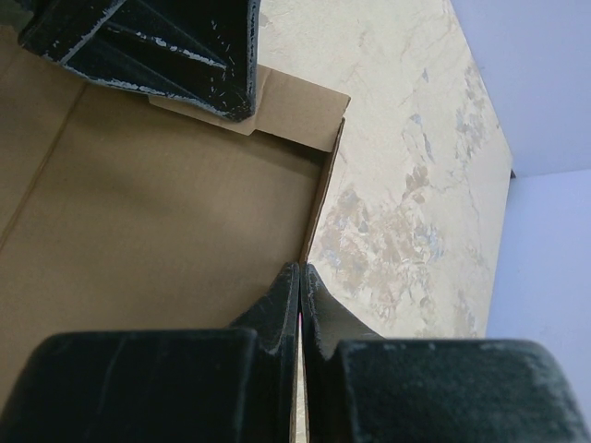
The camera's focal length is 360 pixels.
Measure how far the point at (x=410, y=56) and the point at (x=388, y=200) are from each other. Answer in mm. 191 millimetres
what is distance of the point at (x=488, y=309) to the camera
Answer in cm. 57.0 centimetres
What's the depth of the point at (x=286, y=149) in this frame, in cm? 17.6 centimetres
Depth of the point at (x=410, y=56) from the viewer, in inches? 17.1 inches
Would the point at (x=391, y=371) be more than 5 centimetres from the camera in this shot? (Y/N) N
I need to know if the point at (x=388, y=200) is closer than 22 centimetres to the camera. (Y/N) N
